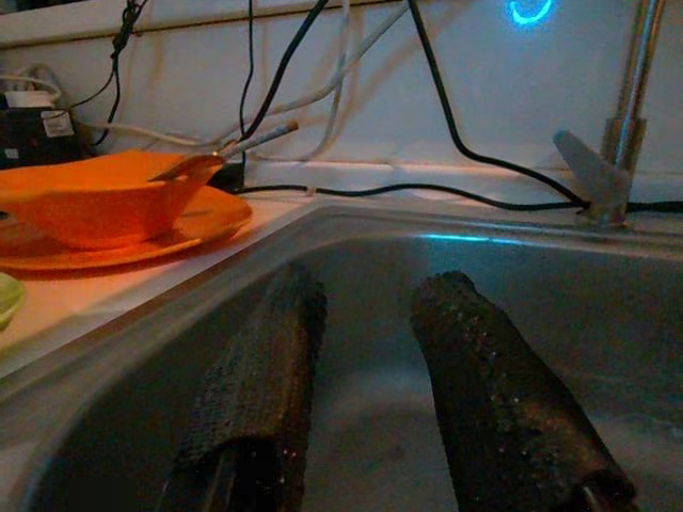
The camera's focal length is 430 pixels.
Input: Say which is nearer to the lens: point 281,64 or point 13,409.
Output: point 13,409
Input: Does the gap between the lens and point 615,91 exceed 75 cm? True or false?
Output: false
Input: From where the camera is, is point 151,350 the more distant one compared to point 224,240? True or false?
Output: false
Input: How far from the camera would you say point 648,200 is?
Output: approx. 37.6 cm
